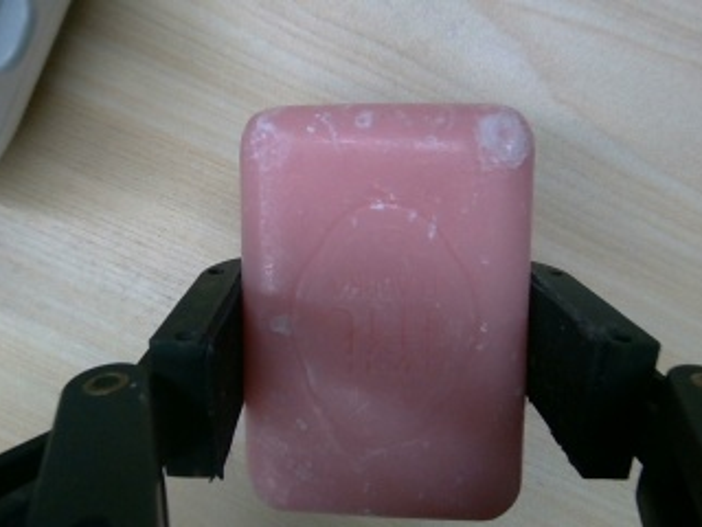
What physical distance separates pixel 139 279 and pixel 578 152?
0.141m

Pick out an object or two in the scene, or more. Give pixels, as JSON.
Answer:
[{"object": "pink soap bar", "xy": [385, 319]}]

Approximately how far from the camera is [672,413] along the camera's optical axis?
65 mm

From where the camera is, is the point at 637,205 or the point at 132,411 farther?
the point at 637,205

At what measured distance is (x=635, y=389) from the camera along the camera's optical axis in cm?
7.2

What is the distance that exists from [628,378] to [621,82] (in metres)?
0.103

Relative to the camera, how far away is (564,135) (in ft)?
0.462

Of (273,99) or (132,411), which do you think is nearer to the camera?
(132,411)

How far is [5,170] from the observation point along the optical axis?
15.1 centimetres

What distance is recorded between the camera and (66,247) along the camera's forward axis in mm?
153

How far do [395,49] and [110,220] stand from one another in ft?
0.340

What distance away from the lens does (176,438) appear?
7.2 cm

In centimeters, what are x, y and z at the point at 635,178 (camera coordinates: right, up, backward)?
(8.3, 2.5, -14.1)

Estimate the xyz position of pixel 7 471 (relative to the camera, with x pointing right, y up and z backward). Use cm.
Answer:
(-4.6, -2.8, -6.1)

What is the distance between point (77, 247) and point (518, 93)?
146 mm

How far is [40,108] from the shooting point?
14.8 cm

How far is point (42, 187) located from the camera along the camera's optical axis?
0.151 metres
